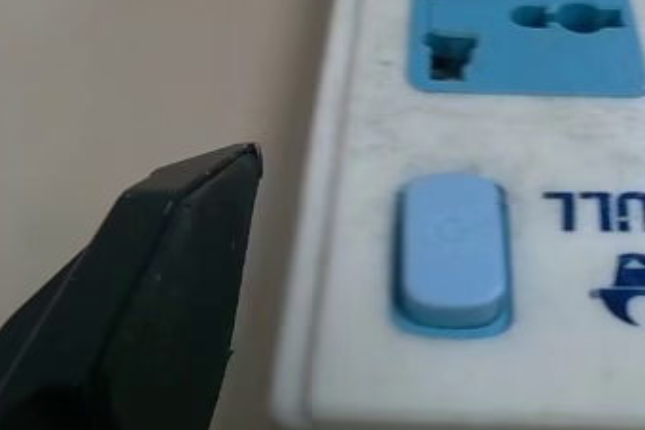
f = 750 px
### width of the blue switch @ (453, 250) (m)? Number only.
0.01

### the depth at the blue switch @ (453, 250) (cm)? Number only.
8

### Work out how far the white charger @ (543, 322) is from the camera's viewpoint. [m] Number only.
0.08

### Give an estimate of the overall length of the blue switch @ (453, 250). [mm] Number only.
18

